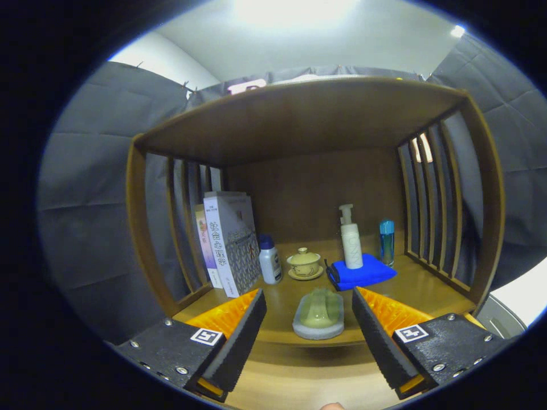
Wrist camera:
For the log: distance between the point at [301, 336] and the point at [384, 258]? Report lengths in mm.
The estimated distance from the point at [384, 258] to the point at [301, 336] is 304mm.
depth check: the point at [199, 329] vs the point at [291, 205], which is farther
Seen from the camera, of the point at [199, 329] and the point at [291, 205] the further one is the point at [291, 205].
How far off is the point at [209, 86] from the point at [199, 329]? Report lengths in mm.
A straight line from the point at [199, 329] to the point at [209, 86] would be 1736mm long.
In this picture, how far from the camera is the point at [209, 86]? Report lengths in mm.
The range from the camera to the point at [209, 86] is 1193mm.
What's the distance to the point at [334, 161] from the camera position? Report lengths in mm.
In camera coordinates, the point at [334, 161] has a depth of 493mm.
